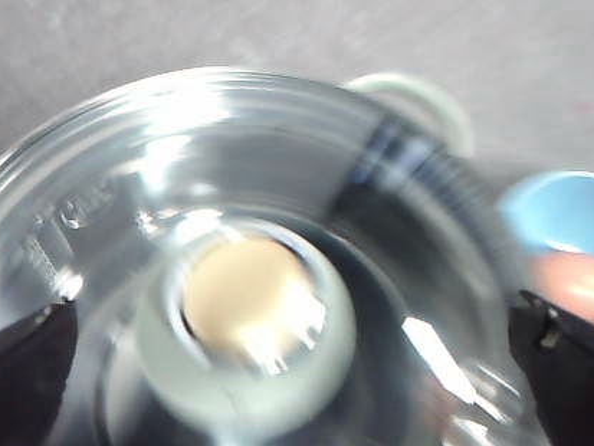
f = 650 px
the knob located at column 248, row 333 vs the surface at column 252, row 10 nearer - The knob located at column 248, row 333.
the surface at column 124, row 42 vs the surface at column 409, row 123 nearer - The surface at column 409, row 123.
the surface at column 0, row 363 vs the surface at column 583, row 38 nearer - The surface at column 0, row 363.
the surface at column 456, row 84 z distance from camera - 18.7in.
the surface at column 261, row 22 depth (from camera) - 18.9in.
